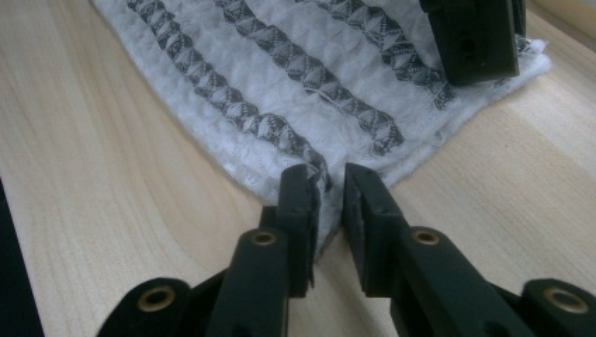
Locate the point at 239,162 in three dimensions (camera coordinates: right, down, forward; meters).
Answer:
(-0.020, -0.002, 0.105)

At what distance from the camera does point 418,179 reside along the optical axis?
0.108m

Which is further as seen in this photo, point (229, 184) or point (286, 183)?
point (229, 184)

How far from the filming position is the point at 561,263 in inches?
4.08

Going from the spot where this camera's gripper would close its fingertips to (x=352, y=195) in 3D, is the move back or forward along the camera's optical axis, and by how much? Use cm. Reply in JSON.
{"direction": "back", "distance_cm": 2.7}

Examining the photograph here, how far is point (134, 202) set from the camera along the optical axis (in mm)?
116

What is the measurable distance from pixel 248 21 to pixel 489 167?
120mm

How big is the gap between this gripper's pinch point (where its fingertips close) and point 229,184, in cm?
3.5

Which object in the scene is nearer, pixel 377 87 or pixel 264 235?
pixel 264 235

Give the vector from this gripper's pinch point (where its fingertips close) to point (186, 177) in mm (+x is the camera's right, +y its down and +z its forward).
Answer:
(-52, -3, 7)

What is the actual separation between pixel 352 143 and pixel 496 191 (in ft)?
0.203

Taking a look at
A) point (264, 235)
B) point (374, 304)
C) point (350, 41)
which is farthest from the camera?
point (350, 41)

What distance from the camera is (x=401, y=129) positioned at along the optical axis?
10.0cm

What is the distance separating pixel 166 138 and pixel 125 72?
0.143 ft

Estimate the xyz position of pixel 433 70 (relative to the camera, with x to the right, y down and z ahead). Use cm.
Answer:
(4.9, -3.5, 10.9)

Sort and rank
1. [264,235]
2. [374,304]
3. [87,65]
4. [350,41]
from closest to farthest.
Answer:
[264,235], [374,304], [350,41], [87,65]

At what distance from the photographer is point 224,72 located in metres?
0.126

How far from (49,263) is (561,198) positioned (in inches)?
7.39

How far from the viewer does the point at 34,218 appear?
0.376 ft

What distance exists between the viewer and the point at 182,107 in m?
0.131

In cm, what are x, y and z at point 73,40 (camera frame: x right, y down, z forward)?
(-11.1, -6.4, 15.0)

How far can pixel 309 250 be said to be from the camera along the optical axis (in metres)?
0.076

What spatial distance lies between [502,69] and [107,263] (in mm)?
146

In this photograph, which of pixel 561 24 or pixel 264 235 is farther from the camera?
pixel 561 24

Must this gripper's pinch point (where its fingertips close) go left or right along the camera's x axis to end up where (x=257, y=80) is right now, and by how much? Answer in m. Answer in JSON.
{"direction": "left", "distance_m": 0.024}

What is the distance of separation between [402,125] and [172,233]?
89mm

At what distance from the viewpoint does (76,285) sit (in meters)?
0.105
